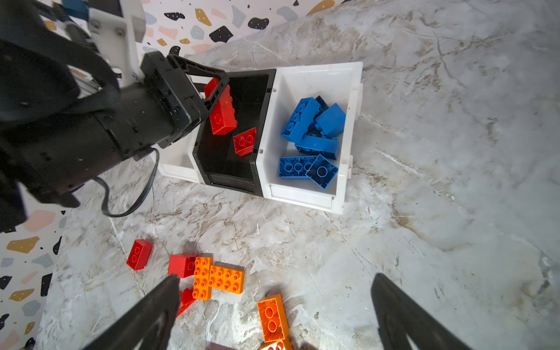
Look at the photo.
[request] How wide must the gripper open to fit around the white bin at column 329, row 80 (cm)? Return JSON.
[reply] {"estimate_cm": 11.9}
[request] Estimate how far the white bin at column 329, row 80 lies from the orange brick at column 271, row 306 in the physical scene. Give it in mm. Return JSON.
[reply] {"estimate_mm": 313}
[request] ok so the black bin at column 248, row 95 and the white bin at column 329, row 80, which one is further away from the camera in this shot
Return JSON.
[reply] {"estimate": "black bin"}
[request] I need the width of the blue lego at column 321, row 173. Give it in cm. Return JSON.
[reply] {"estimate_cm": 3.1}
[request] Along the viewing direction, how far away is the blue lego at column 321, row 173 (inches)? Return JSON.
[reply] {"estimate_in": 10.1}
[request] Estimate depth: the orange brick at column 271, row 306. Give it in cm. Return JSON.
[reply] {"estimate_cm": 28.1}
